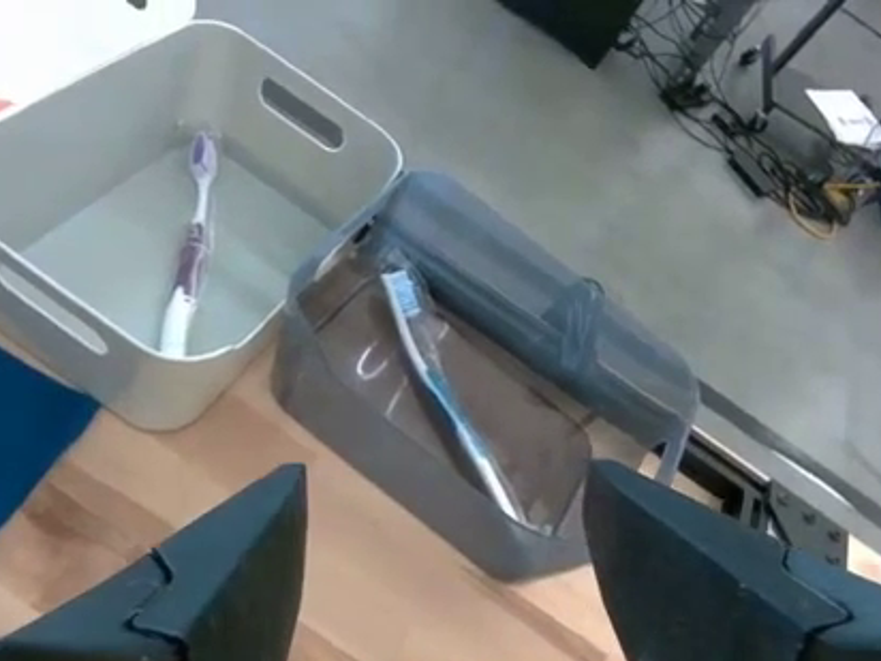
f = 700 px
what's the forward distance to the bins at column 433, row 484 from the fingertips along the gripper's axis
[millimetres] Roughly 192 millimetres.
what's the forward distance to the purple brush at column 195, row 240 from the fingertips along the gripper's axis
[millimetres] Roughly 291 millimetres.
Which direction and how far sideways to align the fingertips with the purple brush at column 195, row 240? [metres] Left 0.122 metres.
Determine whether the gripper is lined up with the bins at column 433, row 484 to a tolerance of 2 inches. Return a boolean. False
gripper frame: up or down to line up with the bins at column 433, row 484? Down.
